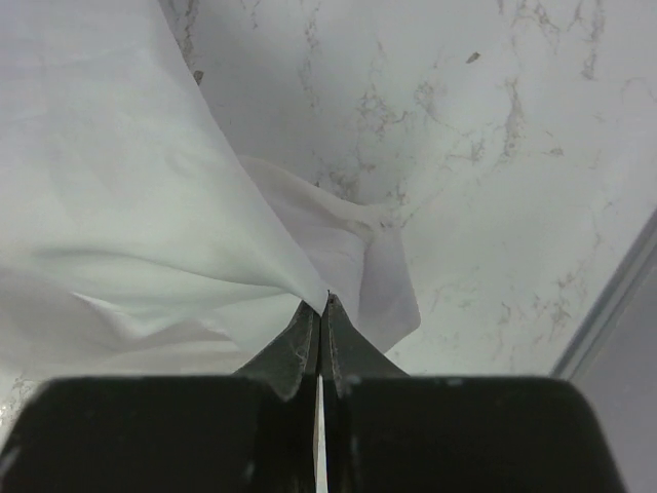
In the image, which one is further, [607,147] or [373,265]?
[607,147]

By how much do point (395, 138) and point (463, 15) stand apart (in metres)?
0.117

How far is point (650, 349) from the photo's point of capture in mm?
373

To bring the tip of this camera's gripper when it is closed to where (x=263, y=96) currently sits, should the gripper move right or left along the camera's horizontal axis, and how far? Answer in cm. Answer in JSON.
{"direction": "left", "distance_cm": 4.9}

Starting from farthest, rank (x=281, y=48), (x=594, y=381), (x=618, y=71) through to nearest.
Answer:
(x=594, y=381) → (x=618, y=71) → (x=281, y=48)

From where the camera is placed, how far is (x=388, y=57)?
1.087 ft

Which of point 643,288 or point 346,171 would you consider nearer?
point 346,171

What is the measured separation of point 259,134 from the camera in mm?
327

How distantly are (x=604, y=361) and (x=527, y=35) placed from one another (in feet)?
1.030

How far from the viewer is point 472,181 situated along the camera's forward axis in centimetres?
34.9

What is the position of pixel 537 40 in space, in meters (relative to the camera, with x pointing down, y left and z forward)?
(-0.178, -0.182, 0.342)

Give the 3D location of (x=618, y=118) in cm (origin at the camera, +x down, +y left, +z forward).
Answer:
(-11.6, -26.2, 35.7)

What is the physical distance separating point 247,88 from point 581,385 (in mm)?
416

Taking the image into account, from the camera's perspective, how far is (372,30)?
328 mm

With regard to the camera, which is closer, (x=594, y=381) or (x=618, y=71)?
(x=618, y=71)

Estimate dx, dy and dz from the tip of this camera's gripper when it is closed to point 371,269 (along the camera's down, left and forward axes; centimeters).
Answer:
(-0.3, -3.8, 17.5)

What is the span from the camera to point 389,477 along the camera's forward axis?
2.9 centimetres

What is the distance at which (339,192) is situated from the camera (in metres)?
0.339

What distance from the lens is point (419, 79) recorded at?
336 mm

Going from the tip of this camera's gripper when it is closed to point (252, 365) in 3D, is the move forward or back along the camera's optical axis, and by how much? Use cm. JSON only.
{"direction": "back", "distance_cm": 6.5}

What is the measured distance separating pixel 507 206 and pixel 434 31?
0.532 feet

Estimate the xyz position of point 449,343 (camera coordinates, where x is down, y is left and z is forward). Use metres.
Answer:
(0.087, -0.111, 0.363)

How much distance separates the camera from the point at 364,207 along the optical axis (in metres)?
0.339

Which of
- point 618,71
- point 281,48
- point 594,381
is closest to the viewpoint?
point 281,48

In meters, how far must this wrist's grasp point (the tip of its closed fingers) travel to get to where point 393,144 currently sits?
0.226

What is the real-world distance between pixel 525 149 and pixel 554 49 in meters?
0.088

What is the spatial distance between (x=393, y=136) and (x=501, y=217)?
120 millimetres
